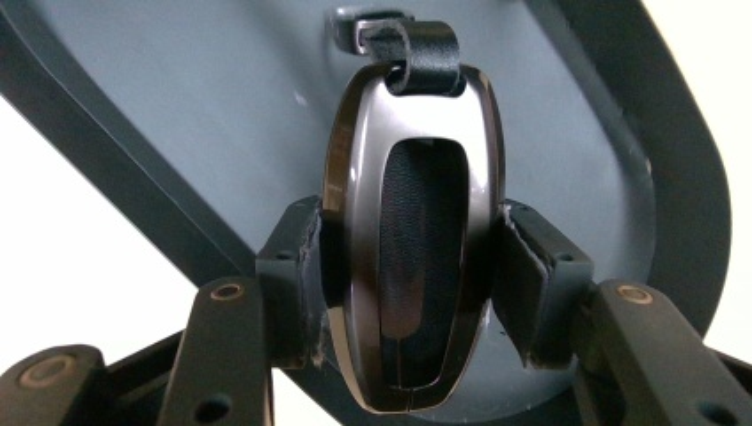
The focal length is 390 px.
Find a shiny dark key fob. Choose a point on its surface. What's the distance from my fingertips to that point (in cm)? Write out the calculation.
Where the fingertips would meet: at (405, 242), depth ≈ 11.2 cm
Shiny dark key fob: at (414, 178), depth ≈ 8.3 cm
Ahead = object depth - fingertip depth = 8.3 - 11.2 = -2.9 cm
Right of the fingertips ≈ 0.0 cm
Down from the fingertips ≈ -1.6 cm
Straight-line distance = sqrt(ahead^2 + right^2 + down^2) = sqrt((-2.9)^2 + 0.0^2 + (-1.6)^2) = 3.3 cm
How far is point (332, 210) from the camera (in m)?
0.085
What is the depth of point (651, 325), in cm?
6.1
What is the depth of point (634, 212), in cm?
15.8
